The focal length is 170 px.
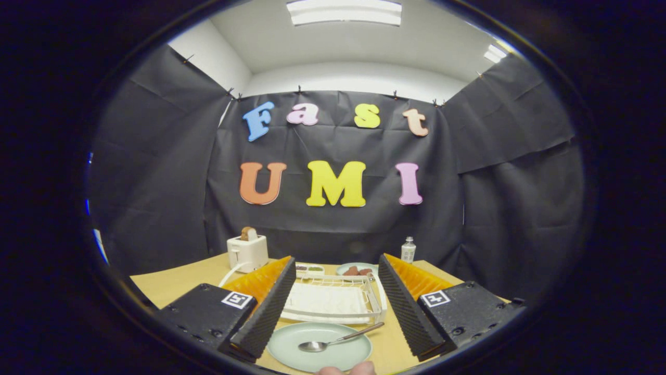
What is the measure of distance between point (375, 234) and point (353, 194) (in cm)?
31.2

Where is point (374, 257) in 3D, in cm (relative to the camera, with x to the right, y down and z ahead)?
(22.4, 45.8, 92.3)

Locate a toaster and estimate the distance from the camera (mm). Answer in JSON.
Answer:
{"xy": [247, 251], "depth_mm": 556}

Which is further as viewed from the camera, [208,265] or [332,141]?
[332,141]

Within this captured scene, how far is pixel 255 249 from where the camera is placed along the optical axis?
61.0 centimetres

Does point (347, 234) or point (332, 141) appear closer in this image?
point (347, 234)

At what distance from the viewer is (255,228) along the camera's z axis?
3.002 feet

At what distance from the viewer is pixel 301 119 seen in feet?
3.491

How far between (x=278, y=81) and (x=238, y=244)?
1.745 meters

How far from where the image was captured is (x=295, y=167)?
3.310 feet

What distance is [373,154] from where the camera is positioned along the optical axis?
3.507 ft

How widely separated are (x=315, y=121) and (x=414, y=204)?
3.050 ft

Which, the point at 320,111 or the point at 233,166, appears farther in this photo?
the point at 320,111

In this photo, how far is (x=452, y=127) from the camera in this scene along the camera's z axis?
1.054 meters

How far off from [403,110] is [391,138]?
395 millimetres

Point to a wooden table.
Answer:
(177, 284)

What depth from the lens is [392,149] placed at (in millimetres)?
1081

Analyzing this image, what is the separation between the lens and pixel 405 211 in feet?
3.221

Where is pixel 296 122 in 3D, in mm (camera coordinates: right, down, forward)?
(-289, -548, 1056)
